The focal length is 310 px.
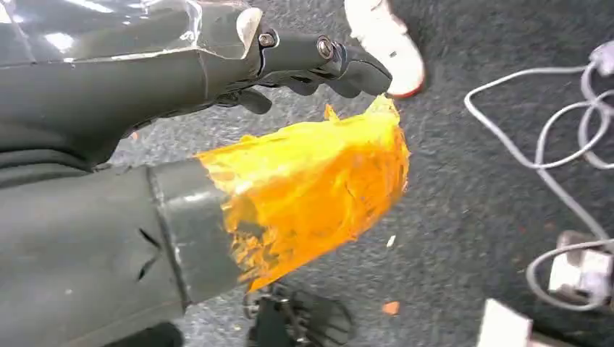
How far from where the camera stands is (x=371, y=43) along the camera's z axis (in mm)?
713

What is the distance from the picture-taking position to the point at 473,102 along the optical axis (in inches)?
26.93

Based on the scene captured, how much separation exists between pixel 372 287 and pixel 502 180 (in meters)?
0.349

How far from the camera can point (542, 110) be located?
25.08 inches

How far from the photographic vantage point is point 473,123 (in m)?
0.674

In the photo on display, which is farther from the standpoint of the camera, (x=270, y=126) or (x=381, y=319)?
(x=270, y=126)

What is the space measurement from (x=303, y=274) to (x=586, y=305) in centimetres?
53.0

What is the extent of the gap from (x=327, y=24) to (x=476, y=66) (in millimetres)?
401

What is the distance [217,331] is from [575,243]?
78.2 centimetres

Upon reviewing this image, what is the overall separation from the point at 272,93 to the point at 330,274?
49.4 centimetres

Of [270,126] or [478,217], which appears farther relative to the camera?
[270,126]

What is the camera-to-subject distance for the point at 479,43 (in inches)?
27.91

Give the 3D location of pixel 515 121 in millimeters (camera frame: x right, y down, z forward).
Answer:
(431, -114, 648)

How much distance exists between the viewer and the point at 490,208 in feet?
2.049

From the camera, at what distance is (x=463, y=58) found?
28.08 inches

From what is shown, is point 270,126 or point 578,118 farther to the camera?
point 270,126

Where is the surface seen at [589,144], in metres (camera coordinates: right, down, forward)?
(0.538, -0.058, 0.592)

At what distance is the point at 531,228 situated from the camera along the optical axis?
595 mm

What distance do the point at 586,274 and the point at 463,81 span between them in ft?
1.459

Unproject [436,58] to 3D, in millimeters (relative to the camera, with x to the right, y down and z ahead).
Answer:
(298, -279, 733)

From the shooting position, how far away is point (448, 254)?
627 millimetres
